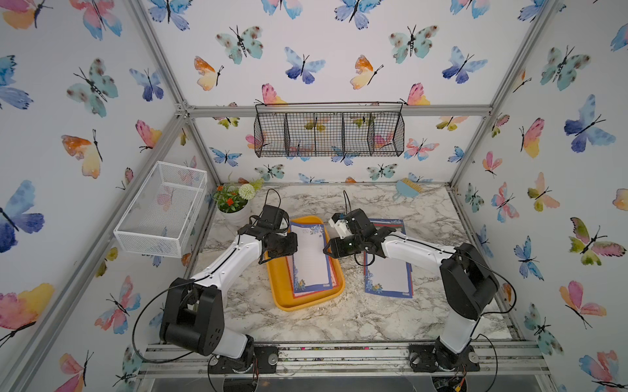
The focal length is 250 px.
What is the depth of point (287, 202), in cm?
116.2
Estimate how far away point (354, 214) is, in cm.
71.9
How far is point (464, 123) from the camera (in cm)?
101.7
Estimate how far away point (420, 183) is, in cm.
124.0
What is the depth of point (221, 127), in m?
1.026
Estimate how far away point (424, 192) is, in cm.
120.7
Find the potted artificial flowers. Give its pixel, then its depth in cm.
(233, 202), 96.4 cm
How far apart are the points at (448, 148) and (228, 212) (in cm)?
99.6
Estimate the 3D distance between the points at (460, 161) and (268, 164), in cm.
91.4
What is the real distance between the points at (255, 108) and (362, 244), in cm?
64.0
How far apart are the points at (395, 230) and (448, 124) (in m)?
0.636
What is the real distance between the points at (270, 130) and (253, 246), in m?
0.583
